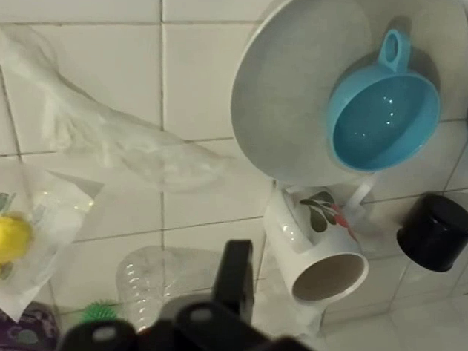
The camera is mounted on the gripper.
the pot located at (435,231) camera distance (inches): 24
the blue cup located at (386,111) camera distance (inches): 20
the patterned mug located at (323,246) camera distance (inches): 20
the plate located at (286,89) camera distance (inches): 19
width across the patterned mug located at (323,246) (inches): 3
